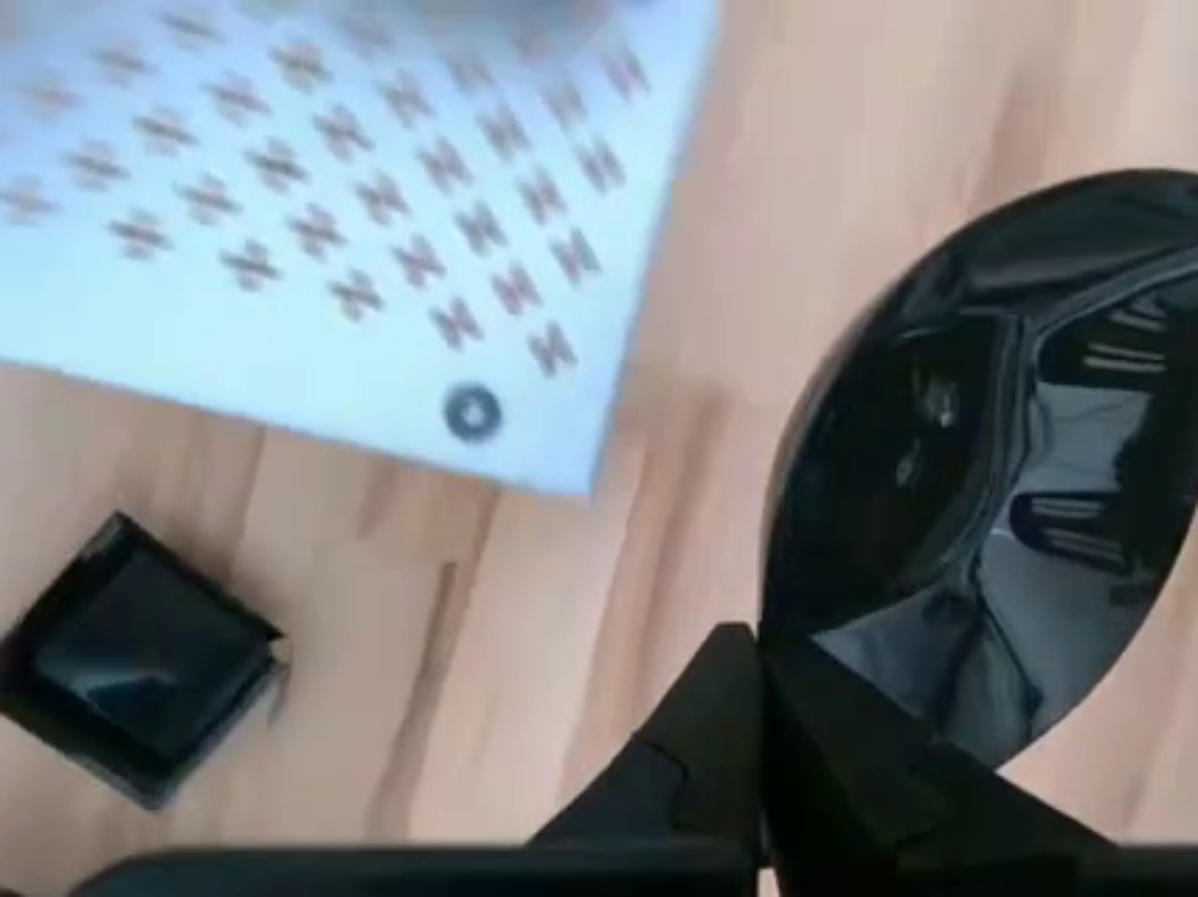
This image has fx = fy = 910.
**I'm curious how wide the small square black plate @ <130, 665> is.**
My estimate is 2.4 inches.

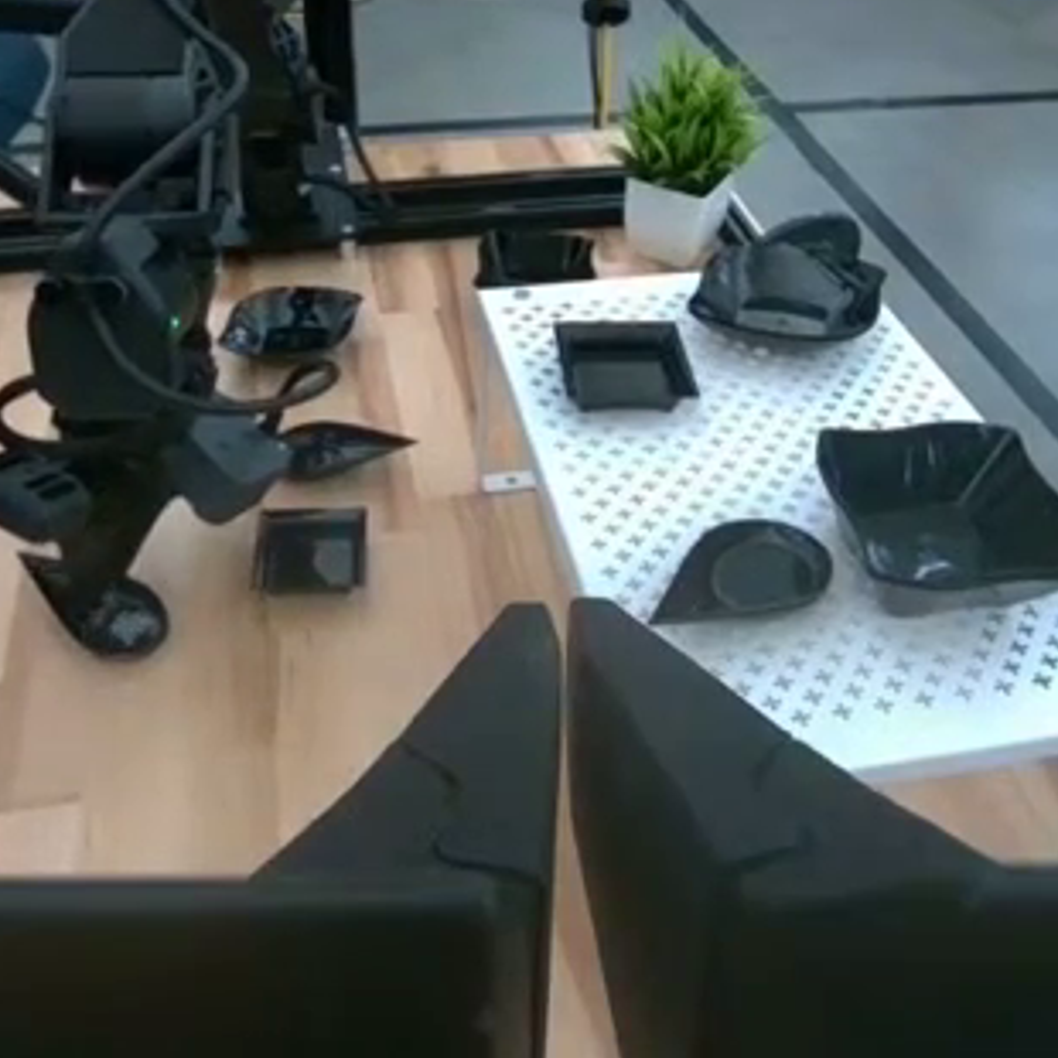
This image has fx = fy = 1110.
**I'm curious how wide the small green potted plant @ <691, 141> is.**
My estimate is 3.3 inches.

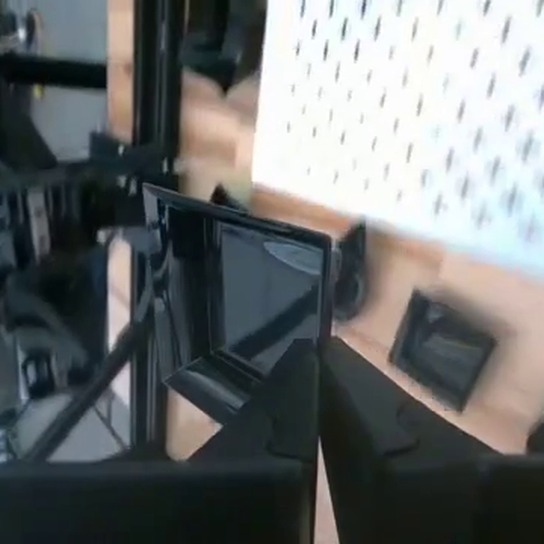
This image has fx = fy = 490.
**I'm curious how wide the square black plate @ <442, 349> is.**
My estimate is 2.3 inches.

